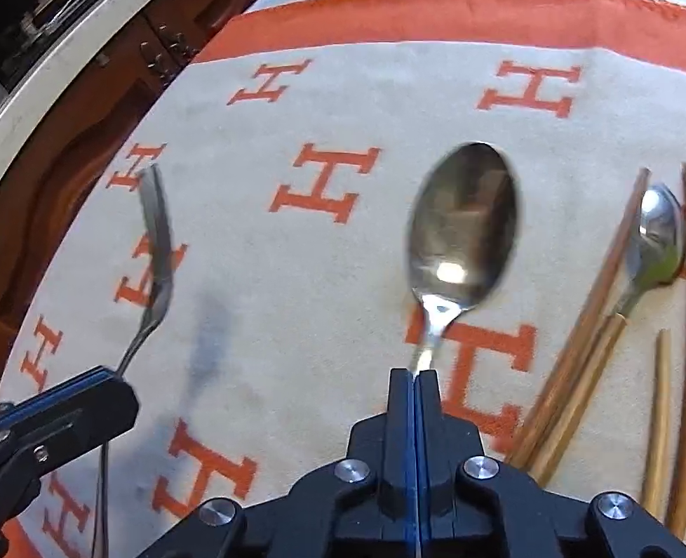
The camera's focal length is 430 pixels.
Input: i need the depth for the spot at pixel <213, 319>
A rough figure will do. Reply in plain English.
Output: Its depth is about 19 cm.
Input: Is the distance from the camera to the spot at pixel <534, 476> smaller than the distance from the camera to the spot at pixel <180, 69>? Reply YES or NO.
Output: YES
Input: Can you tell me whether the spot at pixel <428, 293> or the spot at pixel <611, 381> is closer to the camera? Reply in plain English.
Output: The spot at pixel <611, 381> is closest.
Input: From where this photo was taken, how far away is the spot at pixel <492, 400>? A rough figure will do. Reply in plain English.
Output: 13 cm, roughly.
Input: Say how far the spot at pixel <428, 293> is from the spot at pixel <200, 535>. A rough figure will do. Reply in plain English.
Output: Close to 11 cm.
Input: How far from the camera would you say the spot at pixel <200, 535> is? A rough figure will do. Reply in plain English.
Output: Roughly 6 cm.
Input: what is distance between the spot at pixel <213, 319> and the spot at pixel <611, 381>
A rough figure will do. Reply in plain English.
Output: I get 16 cm.
